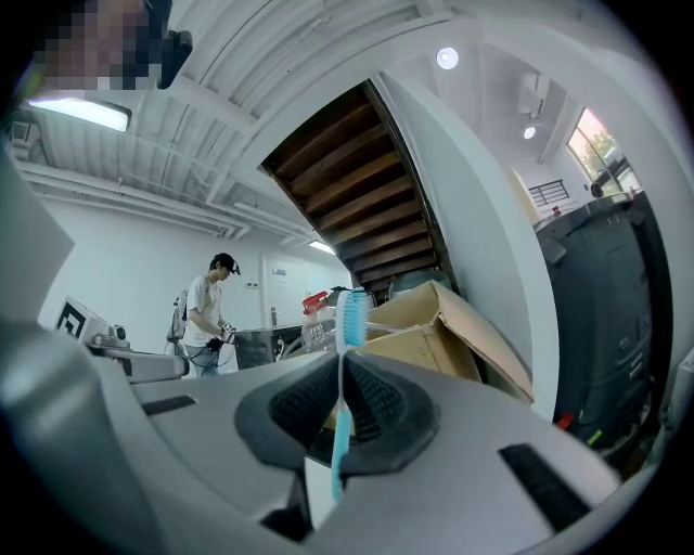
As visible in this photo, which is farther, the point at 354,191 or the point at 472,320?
the point at 354,191

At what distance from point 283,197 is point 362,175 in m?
1.047

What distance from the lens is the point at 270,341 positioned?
740 mm

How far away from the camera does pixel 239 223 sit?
2.090 meters

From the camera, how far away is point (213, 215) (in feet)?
5.821

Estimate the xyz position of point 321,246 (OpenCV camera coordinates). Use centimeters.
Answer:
(-50.1, -54.3, 329.3)

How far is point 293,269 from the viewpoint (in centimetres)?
326.1

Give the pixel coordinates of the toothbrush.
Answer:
[344, 417]

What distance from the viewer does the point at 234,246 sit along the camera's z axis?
7.823 ft

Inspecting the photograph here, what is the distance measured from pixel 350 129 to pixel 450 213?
1.132m

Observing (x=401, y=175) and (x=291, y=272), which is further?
(x=291, y=272)

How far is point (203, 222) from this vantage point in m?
1.932

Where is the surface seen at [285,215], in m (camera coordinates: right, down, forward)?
(-0.980, -0.944, 2.497)

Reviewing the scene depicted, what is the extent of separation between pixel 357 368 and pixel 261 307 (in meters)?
2.876

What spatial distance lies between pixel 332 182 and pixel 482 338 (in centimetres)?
185.6

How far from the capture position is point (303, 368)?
8.1cm

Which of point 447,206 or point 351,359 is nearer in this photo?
point 351,359

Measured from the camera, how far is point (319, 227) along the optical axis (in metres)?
2.016
